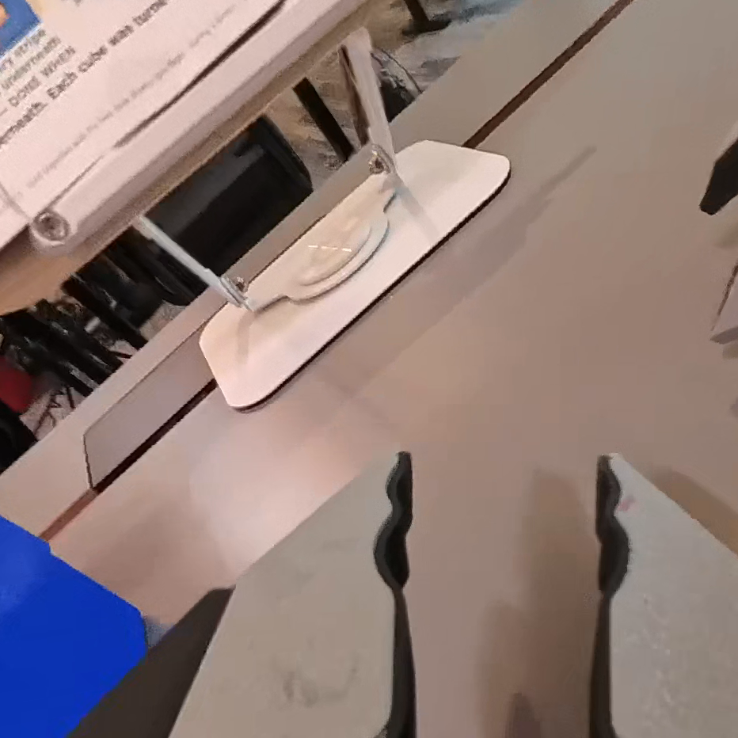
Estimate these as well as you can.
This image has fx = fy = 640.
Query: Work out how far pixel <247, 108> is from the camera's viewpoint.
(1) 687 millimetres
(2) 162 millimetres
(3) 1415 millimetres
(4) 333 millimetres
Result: 4
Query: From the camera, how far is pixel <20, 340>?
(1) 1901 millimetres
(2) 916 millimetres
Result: 1
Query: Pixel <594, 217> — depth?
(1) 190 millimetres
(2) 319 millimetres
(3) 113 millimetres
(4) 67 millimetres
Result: 2
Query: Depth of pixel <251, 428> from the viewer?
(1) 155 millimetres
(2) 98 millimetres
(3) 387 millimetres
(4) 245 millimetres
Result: 3
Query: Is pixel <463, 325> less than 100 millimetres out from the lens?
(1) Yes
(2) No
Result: 2
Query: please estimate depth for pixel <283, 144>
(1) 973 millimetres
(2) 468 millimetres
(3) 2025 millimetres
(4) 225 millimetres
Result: 3
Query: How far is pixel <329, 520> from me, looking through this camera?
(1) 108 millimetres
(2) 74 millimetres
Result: 1
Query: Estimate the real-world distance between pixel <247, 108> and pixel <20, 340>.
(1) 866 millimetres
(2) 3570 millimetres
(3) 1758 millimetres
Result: 3
